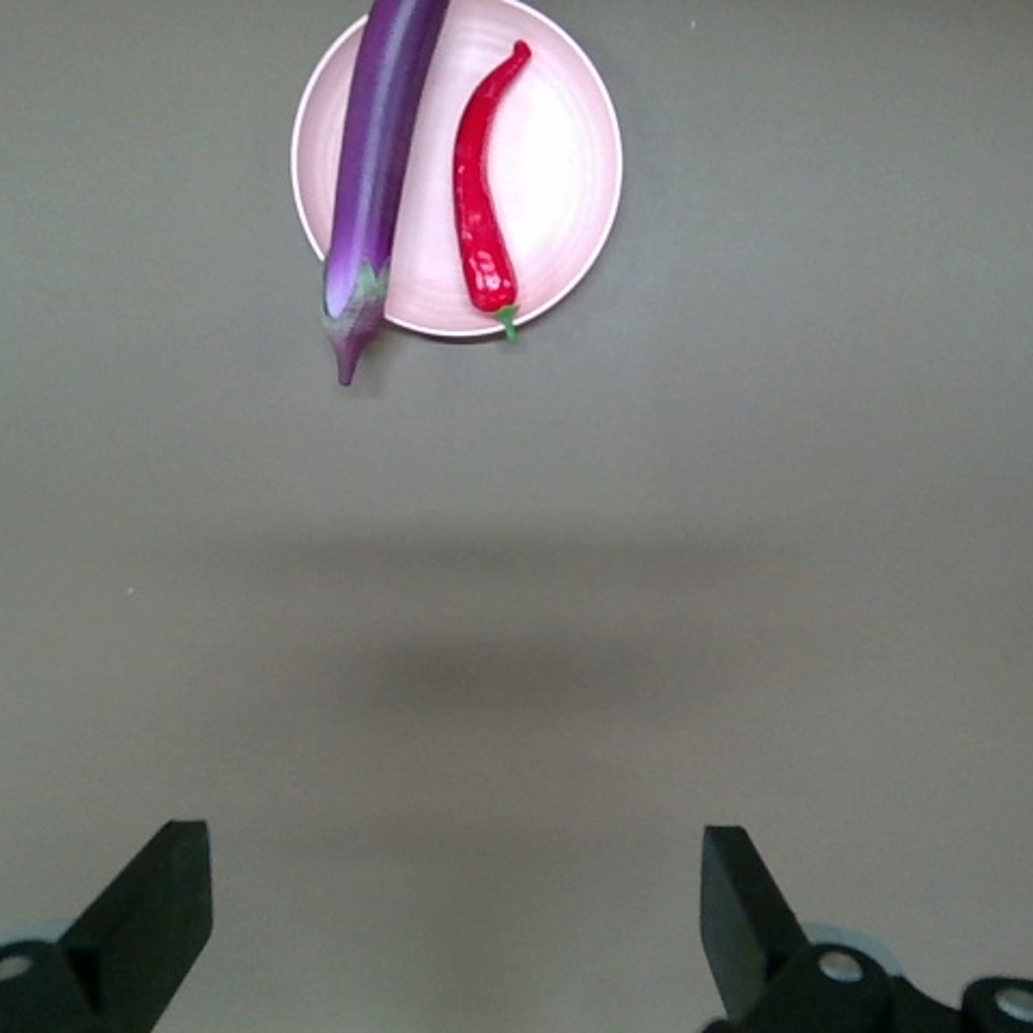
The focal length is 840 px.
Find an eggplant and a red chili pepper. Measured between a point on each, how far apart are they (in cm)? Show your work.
Eggplant: pixel (399, 44), depth ≈ 46.2 cm
Red chili pepper: pixel (489, 270), depth ≈ 50.5 cm
Offset in the image plane ≈ 12.4 cm
Depth offset = 50.5 - 46.2 = 4.3 cm
Total distance = √(offset in the image plane² + depth offset²) = √(12.4² + 4.3²) = 13.1 cm
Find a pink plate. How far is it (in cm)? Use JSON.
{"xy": [556, 134], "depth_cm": 51.3}
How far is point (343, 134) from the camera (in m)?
0.478
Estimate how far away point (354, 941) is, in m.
0.616
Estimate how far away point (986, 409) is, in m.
0.544
